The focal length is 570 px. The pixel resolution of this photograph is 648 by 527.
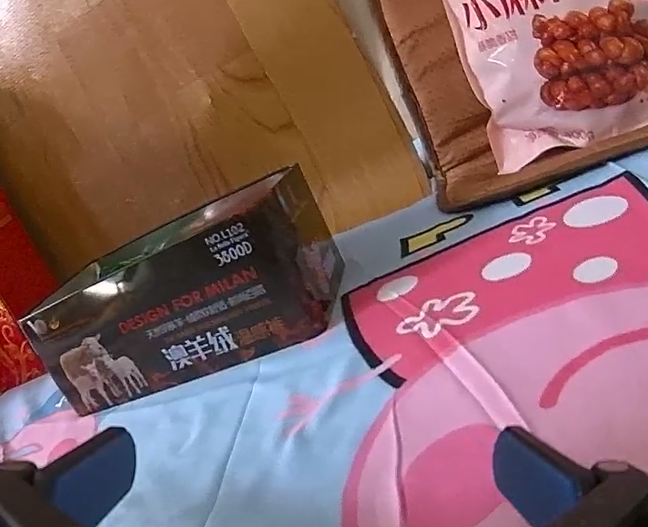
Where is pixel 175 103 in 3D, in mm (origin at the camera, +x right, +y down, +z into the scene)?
(-142, -155, 522)

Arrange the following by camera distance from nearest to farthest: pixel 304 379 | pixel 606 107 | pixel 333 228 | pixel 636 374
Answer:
pixel 636 374 < pixel 304 379 < pixel 606 107 < pixel 333 228

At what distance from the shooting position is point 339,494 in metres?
0.196

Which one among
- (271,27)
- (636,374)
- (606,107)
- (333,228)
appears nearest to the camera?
(636,374)

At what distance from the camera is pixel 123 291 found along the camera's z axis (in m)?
0.327

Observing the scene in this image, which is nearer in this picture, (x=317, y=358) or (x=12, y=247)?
(x=317, y=358)

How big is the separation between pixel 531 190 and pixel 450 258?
9.4 centimetres

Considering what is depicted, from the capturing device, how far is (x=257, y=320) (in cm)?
32.3

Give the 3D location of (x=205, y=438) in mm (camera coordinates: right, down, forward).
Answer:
(-59, 87, 272)

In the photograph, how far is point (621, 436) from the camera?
157 mm

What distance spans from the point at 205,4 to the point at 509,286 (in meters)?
0.377

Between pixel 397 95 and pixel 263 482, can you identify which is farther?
pixel 397 95

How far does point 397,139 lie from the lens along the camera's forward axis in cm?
52.8

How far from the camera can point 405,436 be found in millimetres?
209

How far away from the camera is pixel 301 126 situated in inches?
20.82

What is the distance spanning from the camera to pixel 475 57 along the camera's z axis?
1.351ft

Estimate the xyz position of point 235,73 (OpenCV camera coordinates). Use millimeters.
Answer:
(-81, -177, 505)

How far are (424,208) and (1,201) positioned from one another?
0.443 m

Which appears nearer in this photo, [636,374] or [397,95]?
[636,374]

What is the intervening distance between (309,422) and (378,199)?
33.1 centimetres

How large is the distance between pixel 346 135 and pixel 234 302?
0.263 meters

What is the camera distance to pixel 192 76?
0.509 metres

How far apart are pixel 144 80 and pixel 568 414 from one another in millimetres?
481
